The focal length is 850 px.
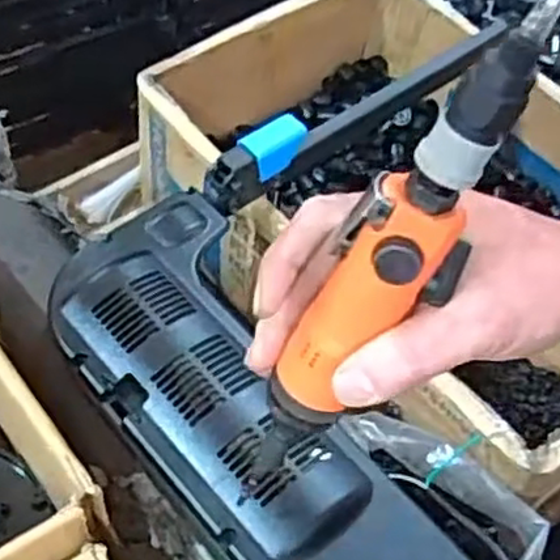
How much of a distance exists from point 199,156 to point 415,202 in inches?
18.82

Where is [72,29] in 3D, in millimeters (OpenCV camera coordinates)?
(-400, -482, 1636)

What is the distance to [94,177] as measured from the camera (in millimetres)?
1004

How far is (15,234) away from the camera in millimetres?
692

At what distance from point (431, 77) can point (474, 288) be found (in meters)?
0.464

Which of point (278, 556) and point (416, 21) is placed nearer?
point (278, 556)

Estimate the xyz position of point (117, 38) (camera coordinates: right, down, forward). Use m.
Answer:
(-0.321, -0.473, 1.675)

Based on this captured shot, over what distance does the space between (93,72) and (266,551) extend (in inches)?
54.04

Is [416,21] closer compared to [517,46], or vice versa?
[517,46]

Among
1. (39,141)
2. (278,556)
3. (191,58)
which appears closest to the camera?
(278,556)

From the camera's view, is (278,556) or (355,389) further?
(278,556)

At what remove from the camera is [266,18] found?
88.5 centimetres

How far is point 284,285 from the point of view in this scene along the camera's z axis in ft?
1.234

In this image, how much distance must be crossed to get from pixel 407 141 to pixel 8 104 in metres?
0.963

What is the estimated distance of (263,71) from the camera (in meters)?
0.938

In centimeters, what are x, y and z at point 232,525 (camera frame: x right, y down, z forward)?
(-3.0, 15.1, 51.8)

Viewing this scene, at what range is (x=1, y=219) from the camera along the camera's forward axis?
0.704 m

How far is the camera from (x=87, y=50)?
1665 millimetres

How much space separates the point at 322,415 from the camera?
403 mm

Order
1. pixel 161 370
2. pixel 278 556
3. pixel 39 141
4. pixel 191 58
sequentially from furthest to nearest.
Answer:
pixel 39 141 > pixel 191 58 > pixel 161 370 > pixel 278 556

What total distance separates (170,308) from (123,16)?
1186 millimetres

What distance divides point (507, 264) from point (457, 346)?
40 mm

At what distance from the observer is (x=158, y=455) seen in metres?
0.547
